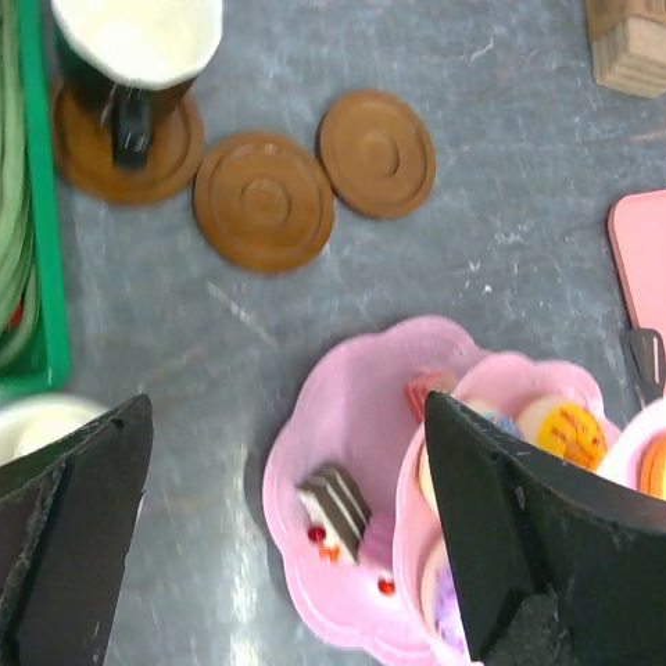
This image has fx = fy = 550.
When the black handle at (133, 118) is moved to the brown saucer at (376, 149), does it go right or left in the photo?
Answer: right
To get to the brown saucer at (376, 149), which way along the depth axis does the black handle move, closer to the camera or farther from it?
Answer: farther
